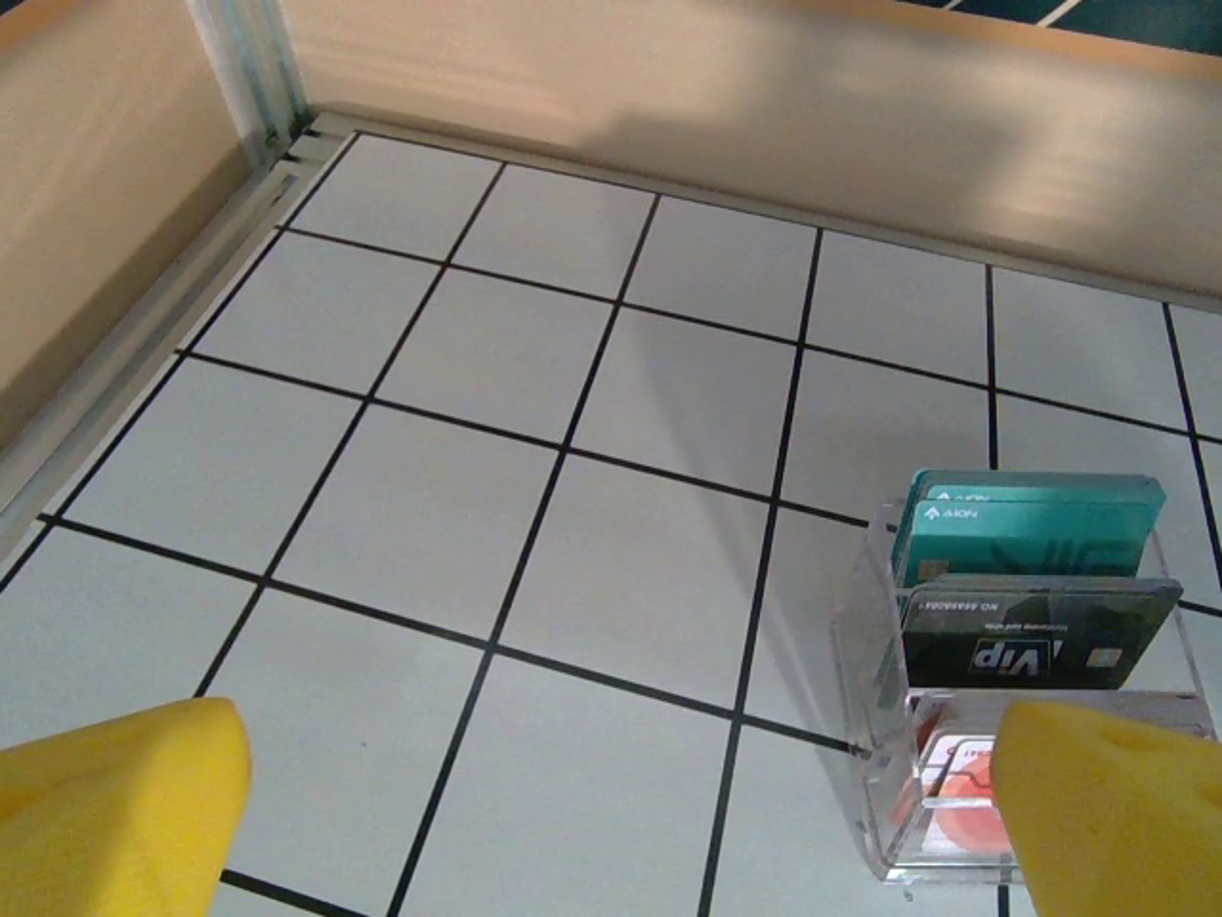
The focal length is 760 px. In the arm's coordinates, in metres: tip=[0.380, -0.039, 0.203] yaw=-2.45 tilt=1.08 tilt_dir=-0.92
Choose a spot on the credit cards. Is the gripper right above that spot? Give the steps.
Credit cards: at (1032, 564)
Going straight down, the gripper lands at: (569, 900)
Offset right in the image ≈ 0.159 m
Offset up in the image ≈ 0.099 m
Image right, in the arm's axes = (cos(yaw), sin(yaw)) = (cos(-2.45), sin(-2.45)) = (-0.770, -0.638)
Image up, in the arm's axes = (-sin(yaw), cos(yaw)) = (0.638, -0.770)
Move = offset right · image right + offset up · image up = 0.159 · (-0.770, -0.638) + 0.099 · (0.638, -0.770) = (-0.059, -0.178) m
Goal = tip + move = (0.380, -0.039) + (-0.059, -0.178) = (0.321, -0.217) m
Length of the move = √((-0.059)² + (-0.178)²) = 0.188 m
Lined up (within 0.02 m)? 0.188 ≥ 0.02, so no
